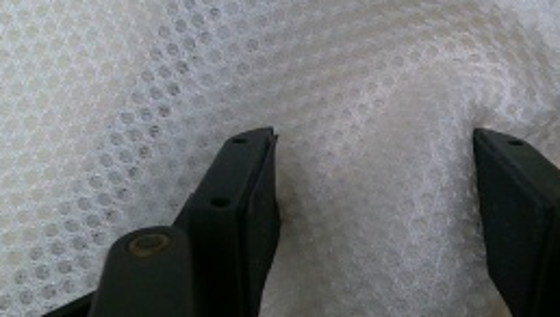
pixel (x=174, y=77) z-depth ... 11.0 cm
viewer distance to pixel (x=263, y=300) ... 9.9 cm
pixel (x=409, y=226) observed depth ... 9.2 cm
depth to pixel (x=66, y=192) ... 11.4 cm
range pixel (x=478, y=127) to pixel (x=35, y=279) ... 10.1 cm
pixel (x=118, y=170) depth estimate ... 11.0 cm
